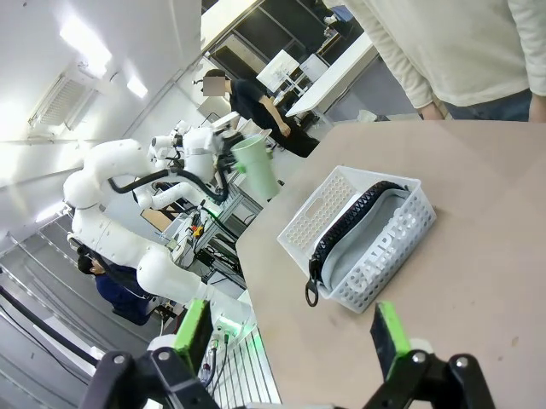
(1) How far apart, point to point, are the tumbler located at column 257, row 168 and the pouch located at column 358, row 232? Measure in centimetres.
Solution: 40.8 cm
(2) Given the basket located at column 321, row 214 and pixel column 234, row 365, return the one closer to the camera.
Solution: the basket located at column 321, row 214
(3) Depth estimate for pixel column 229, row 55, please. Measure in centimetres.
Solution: 550.2 cm
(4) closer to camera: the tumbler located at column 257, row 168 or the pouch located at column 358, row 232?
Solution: the pouch
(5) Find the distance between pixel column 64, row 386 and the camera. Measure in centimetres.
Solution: 204.8 cm
